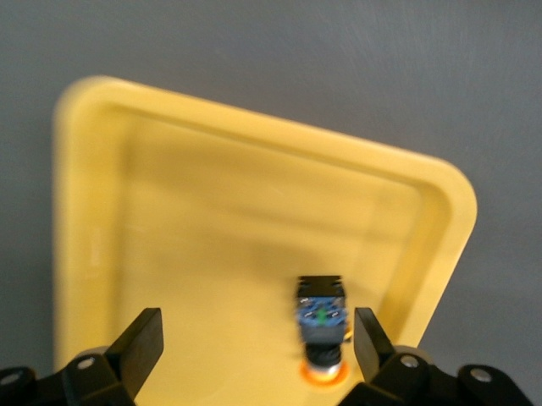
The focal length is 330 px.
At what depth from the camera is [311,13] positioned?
0.637ft

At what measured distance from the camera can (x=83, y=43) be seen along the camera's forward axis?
0.706 ft

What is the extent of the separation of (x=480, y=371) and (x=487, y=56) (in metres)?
0.178

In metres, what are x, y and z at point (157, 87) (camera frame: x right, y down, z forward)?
(-0.077, -0.078, 0.218)

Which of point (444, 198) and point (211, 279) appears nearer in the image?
point (444, 198)

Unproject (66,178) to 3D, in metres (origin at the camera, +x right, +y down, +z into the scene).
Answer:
(-0.137, -0.017, 0.215)

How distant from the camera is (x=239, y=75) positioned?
0.210 m

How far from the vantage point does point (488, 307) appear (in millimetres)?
240

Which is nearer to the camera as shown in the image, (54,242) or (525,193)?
(525,193)

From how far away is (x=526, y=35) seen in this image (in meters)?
0.185

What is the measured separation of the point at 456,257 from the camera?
0.200 metres

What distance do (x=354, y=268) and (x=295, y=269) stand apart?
43 mm

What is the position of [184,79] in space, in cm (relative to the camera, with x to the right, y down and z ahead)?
(-5.9, -8.2, 21.4)

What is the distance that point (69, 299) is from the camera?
0.818ft

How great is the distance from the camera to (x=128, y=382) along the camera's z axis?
119mm

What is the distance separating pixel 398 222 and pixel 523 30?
131mm

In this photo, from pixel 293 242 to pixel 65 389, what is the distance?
165 mm

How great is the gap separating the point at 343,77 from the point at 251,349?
8.82 inches

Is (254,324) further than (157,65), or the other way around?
(254,324)

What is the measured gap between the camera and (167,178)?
23.6 centimetres

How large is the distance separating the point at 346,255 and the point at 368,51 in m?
0.136

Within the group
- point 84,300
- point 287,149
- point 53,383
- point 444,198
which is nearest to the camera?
point 53,383

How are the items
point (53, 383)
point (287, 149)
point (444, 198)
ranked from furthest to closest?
point (287, 149) > point (444, 198) > point (53, 383)
